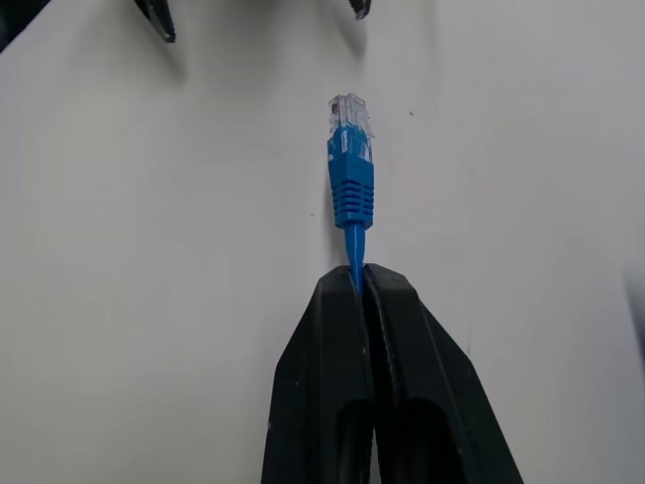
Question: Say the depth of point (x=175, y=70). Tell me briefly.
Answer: Approximately 14.1 cm.

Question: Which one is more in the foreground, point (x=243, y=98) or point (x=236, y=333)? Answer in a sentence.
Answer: That would be point (x=236, y=333).

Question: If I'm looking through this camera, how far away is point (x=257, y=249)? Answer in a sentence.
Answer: It's 11.7 cm away.

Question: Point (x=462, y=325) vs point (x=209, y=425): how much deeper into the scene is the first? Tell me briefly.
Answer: Around 2.1 cm, I think.

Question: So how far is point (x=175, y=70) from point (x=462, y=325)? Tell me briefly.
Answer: Approximately 12.9 cm.

